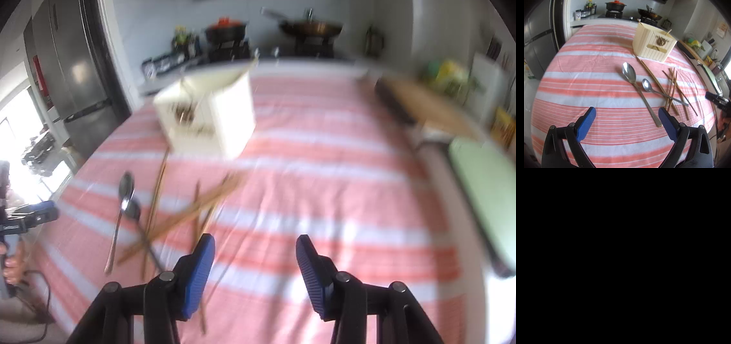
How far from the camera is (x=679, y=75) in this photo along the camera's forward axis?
31.8 centimetres

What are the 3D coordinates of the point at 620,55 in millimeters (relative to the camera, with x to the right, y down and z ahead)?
(-25, -115, 290)

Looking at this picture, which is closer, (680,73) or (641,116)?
(641,116)

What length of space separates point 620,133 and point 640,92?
0.385ft

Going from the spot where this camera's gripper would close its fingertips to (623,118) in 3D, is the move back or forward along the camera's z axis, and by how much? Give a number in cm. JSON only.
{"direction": "forward", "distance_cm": 3.6}

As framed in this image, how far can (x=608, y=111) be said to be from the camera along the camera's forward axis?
6.63 inches

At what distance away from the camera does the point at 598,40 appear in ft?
1.069

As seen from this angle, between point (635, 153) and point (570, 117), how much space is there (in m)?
0.162

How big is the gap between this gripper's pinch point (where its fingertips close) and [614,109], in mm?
55

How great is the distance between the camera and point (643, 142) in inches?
5.51

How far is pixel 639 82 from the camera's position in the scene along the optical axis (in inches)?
9.31

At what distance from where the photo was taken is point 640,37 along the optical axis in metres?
0.260

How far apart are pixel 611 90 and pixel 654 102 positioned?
120 millimetres

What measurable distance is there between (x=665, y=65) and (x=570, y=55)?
0.404m

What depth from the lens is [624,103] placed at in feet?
0.618

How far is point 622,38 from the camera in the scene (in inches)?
15.30

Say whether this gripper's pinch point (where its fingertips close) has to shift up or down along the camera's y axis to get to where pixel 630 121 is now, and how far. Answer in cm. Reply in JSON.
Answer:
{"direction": "down", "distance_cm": 4.5}

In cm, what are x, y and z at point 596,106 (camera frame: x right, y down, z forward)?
(-6.9, 4.7, 16.8)

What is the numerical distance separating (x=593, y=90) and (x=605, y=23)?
0.638 metres

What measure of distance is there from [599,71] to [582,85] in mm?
69

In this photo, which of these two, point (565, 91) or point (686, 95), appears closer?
point (565, 91)

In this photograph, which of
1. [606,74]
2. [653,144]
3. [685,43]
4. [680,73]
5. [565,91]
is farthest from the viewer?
[685,43]

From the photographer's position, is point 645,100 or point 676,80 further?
point 676,80

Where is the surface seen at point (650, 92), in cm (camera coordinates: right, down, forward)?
(6.7, 2.0, 22.4)

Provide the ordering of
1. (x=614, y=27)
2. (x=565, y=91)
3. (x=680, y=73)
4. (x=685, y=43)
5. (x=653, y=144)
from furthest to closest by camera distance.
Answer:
(x=685, y=43) > (x=614, y=27) > (x=680, y=73) > (x=565, y=91) > (x=653, y=144)

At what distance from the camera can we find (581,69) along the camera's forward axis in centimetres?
21.5

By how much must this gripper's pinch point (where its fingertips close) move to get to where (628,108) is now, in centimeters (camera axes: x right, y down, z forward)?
(0.4, 1.9, 5.3)
